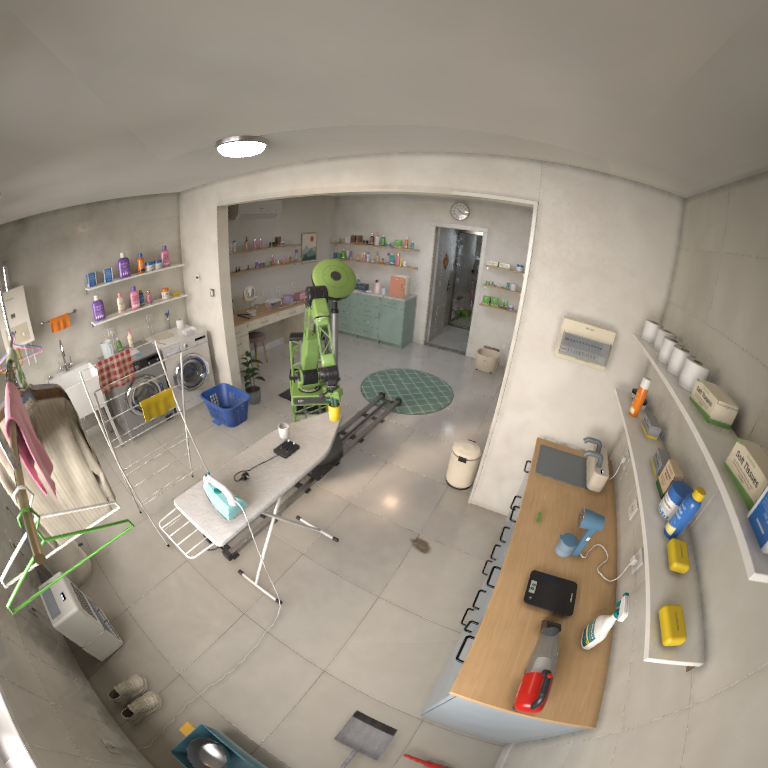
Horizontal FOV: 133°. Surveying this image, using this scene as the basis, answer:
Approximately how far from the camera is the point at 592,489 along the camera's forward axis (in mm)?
1503

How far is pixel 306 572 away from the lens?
6.206 feet

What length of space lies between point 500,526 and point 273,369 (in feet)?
11.656

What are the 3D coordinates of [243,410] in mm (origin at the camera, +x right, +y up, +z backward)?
(-1477, -278, -3252)

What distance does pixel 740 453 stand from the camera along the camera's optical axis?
400 mm

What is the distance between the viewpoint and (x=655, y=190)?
1113 mm

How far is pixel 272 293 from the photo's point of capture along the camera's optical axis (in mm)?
4855

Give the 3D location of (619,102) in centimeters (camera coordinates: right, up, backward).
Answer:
(65.2, 77.9, -50.3)

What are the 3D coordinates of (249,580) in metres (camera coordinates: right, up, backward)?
(-0.868, -1.268, -1.749)

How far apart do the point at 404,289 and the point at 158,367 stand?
12.042 ft

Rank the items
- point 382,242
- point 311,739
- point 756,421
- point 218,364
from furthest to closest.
1. point 382,242
2. point 218,364
3. point 311,739
4. point 756,421

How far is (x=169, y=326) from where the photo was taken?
3.404 m

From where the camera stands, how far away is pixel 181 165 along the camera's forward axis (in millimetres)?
1637

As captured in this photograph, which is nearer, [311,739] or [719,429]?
[719,429]

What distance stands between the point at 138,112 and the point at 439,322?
18.689ft

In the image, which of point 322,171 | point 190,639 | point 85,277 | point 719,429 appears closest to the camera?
point 719,429

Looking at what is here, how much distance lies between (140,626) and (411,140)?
3.272 metres

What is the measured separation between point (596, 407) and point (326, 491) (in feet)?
6.903

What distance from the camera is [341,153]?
5.985ft

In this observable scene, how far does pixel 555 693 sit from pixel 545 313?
183.3cm

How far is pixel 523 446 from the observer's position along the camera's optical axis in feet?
6.946

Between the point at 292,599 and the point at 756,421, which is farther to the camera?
the point at 292,599

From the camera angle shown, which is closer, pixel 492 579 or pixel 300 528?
pixel 492 579
